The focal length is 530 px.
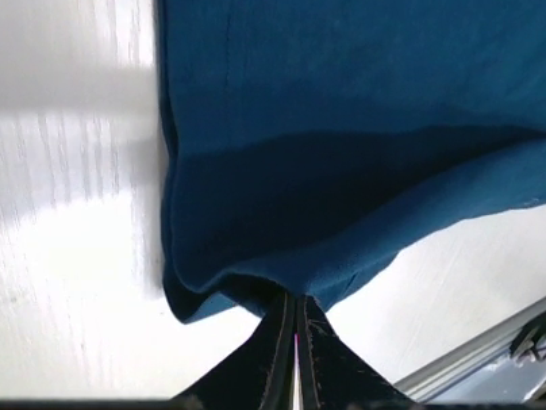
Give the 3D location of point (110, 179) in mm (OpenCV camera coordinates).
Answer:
(-51, -8, 170)

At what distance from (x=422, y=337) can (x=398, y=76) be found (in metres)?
0.290

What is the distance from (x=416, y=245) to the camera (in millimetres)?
320

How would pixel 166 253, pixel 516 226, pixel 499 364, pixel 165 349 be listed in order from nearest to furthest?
pixel 166 253 → pixel 165 349 → pixel 516 226 → pixel 499 364

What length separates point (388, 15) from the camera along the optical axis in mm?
188

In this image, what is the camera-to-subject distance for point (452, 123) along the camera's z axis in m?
0.257

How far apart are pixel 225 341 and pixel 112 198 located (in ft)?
0.399

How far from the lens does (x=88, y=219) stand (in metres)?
0.176

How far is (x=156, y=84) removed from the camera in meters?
0.159

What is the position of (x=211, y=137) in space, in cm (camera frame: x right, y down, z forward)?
(-2.0, -2.2, 18.1)

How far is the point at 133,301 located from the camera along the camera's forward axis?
212mm

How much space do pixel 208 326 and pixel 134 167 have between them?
0.107m

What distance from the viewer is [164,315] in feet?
0.750

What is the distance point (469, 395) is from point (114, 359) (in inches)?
24.09

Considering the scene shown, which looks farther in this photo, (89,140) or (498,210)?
(498,210)

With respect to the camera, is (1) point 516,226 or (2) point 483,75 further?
(1) point 516,226

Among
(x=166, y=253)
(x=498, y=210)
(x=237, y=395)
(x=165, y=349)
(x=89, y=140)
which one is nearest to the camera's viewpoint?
(x=237, y=395)

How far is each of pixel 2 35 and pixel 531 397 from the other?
3.676 feet

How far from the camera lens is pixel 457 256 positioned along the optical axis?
0.369 m

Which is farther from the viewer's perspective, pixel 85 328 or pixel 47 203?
pixel 85 328

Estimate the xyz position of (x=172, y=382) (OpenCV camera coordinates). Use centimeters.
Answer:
(-5.1, 9.0, 26.6)

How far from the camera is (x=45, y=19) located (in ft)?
0.434

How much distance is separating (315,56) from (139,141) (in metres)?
0.065
